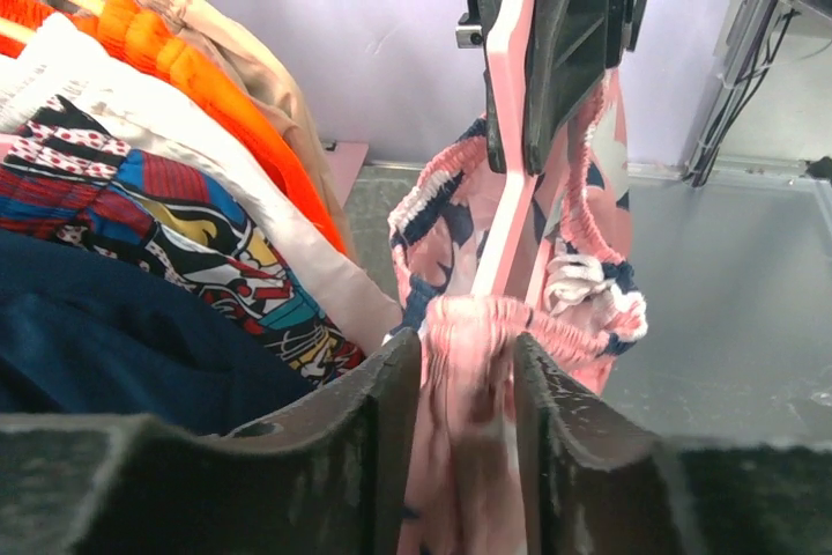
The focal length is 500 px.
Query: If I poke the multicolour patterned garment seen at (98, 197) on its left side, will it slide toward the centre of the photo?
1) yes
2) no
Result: 1)
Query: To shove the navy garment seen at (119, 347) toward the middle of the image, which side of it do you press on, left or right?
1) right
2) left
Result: 2)
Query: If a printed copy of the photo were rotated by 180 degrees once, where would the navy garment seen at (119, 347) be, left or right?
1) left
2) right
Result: 2)
